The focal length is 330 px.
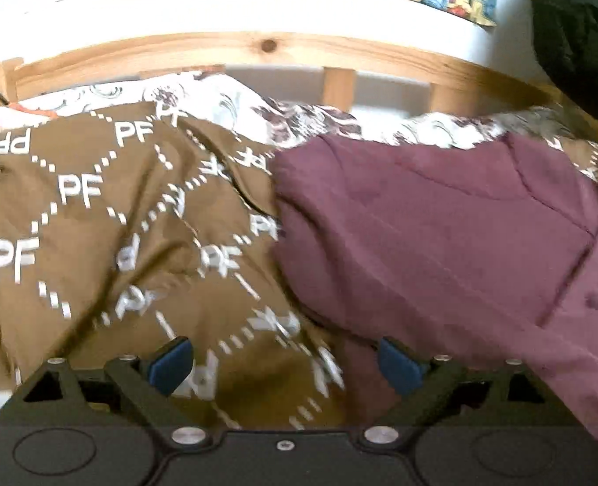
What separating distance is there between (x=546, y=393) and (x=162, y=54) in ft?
1.620

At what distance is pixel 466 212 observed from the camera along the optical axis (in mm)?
323

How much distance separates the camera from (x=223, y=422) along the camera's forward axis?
0.167 metres

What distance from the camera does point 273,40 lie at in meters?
0.392

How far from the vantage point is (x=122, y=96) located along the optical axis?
0.308 meters

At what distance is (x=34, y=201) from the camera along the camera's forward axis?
16.0 cm

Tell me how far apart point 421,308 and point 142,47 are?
455mm

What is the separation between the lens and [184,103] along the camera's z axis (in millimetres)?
352

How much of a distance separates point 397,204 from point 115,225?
0.250m

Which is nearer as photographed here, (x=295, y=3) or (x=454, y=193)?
(x=454, y=193)

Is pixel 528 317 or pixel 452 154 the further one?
pixel 452 154

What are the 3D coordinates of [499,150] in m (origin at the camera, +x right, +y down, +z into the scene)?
(0.277, -0.131, 0.383)

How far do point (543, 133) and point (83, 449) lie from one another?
610 mm

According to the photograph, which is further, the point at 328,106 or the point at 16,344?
the point at 328,106

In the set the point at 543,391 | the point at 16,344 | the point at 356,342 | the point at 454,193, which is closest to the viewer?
the point at 543,391

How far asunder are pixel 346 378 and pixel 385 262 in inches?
4.26

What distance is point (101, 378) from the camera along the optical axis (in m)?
0.078

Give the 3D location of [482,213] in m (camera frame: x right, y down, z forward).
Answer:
(0.203, -0.035, 0.325)

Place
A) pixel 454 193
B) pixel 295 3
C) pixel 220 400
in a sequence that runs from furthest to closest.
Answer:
pixel 295 3 > pixel 454 193 > pixel 220 400

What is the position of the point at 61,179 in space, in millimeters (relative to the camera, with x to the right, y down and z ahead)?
(-161, -46, 180)

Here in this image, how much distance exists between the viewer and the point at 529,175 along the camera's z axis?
0.363m

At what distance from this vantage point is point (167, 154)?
253 mm

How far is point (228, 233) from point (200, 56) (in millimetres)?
276
